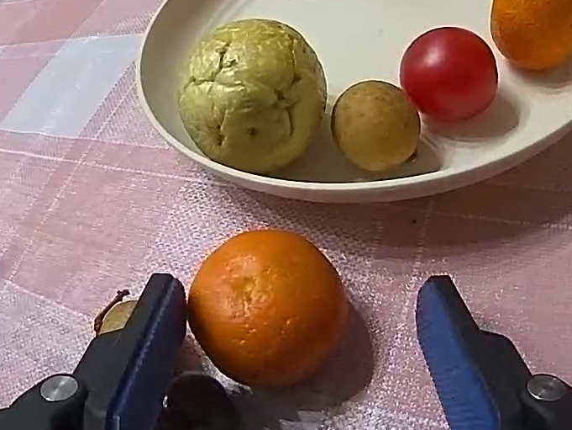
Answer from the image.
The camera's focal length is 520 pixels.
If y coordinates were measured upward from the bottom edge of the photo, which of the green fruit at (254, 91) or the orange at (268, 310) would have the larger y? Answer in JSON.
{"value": "the green fruit"}
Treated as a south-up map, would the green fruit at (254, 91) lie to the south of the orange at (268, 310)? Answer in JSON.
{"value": "yes"}
